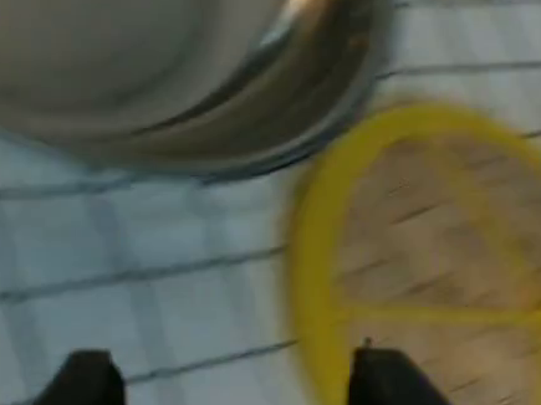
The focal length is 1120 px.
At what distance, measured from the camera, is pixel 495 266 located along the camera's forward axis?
0.538 meters

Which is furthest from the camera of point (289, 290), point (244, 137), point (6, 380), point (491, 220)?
point (491, 220)

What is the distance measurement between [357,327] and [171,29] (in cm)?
14.8

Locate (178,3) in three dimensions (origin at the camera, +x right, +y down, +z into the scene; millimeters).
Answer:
(-39, -86, 476)

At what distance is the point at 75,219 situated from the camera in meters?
0.427

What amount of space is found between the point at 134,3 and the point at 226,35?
42 millimetres

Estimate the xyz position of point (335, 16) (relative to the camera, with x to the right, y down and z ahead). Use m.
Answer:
(0.028, -0.081, 0.484)

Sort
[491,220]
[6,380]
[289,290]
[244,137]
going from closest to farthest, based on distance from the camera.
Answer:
[6,380] → [244,137] → [289,290] → [491,220]

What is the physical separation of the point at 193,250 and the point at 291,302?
49 millimetres

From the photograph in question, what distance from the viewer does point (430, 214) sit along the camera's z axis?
527 millimetres

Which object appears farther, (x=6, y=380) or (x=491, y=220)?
(x=491, y=220)

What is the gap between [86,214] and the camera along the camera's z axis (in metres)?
0.430

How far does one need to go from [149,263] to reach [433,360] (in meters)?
0.135

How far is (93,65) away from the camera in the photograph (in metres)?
0.439

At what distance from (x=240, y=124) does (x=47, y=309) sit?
10.3 cm

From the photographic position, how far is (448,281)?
514mm

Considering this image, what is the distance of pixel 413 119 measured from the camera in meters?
0.538

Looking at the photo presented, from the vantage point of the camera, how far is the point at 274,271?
0.478 m

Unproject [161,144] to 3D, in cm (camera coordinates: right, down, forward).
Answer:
(-4.0, -2.1, 40.6)

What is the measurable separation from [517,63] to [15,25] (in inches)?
12.89

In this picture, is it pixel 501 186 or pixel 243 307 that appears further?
pixel 501 186

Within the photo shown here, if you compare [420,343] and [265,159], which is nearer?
[265,159]

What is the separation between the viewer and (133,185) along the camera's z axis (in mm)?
449
